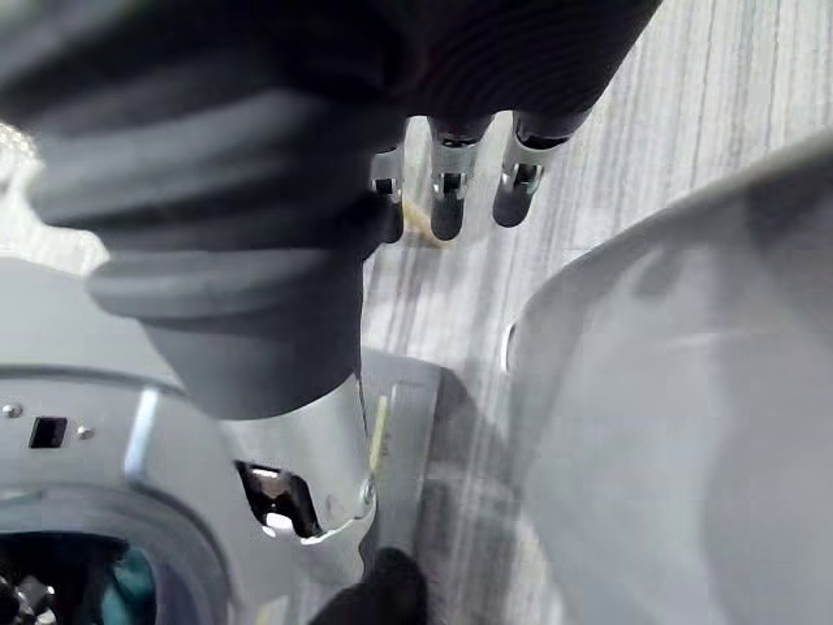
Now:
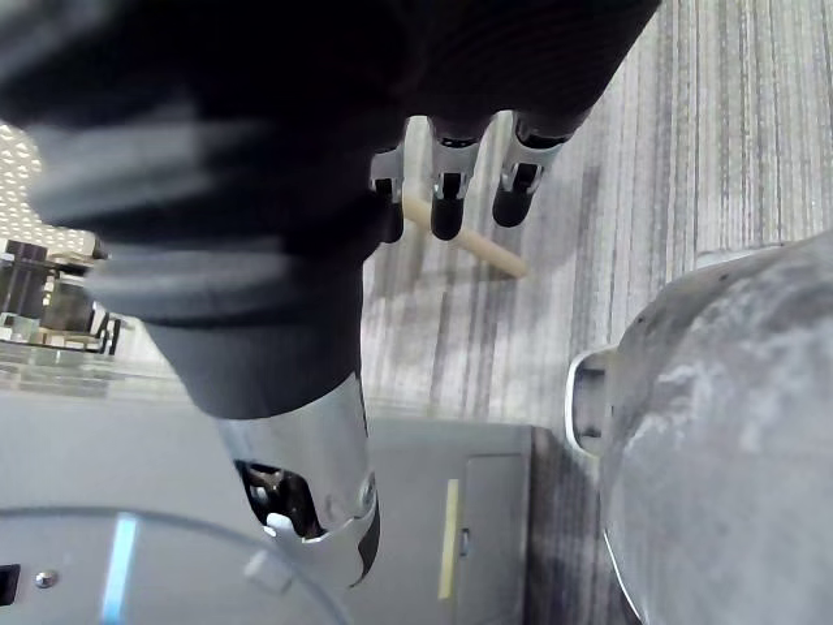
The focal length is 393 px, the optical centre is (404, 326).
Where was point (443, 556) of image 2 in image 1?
[369, 454]
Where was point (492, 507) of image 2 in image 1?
[406, 422]
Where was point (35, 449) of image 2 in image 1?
[80, 325]
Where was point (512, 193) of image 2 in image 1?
on the gripper
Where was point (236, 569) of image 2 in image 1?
hidden
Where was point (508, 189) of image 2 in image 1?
on the gripper
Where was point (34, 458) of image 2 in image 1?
[79, 333]
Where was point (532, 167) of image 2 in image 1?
on the gripper
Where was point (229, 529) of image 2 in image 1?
hidden
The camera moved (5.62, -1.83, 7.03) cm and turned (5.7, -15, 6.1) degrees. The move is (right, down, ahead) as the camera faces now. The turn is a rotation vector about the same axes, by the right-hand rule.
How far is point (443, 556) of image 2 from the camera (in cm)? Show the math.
In image 1: (369, 454)
Lens distortion: small
Without the rotation = (369, 454) rotated by (-5.7, 15, -6.1) degrees = (490, 499)
Parallax in y = 499 - 556 = -57 px
Pixels from centre = 499 - 326 = 173 px
Depth = (focal length · move down - pixels from centre · move ahead) / parallax = (393 · (-1.83) - 173 · 7.03) / (-57) = (-719.19 - 1216.19) / (-57) = -1935.38 / (-57) = 34.0 cm
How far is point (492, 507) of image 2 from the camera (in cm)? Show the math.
In image 1: (406, 422)
Lens distortion: small
Without the rotation = (406, 422) rotated by (-5.7, 15, -6.1) degrees = (526, 463)
Parallax in y = 463 - 507 = -44 px
Pixels from centre = 463 - 326 = 137 px
Depth = (focal length · move down - pixels from centre · move ahead) / parallax = (393 · (-1.83) - 137 · 7.03) / (-44) = (-719.19 - 963.11) / (-44) = -1682.3 / (-44) = 38.2 cm
